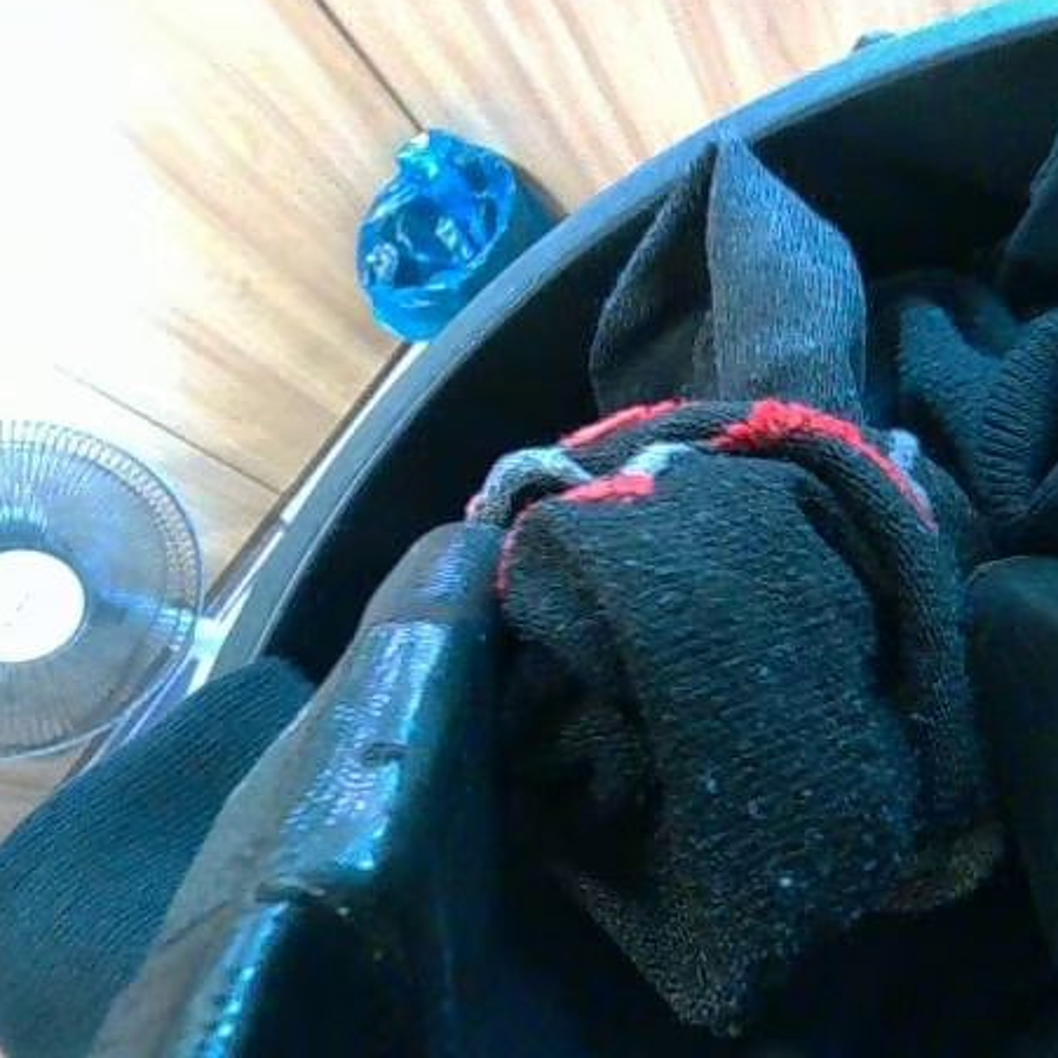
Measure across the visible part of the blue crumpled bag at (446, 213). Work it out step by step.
True span: about 22.1 cm
Endpoints: (363, 291), (505, 159)
Span in pixels = sqrt((505 - 363)^2 + (291 - 159)^2) = 194 px
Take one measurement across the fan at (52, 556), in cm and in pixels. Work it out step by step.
True span: about 31.7 cm
Endpoints: (52, 425), (52, 749)
Span in pixels = 749 - 425 = 324 px
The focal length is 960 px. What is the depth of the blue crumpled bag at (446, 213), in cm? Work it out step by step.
Distance from the camera = focal length * true span / span in pixels = 960 * 22.1 / 194 = 109.4 cm
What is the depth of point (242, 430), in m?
1.15
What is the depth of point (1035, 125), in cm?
16.4
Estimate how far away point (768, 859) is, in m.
0.07
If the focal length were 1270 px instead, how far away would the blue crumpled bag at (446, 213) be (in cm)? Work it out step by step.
Distance from the camera = focal length * true span / span in pixels = 1270 * 22.1 / 194 = 144.7 cm
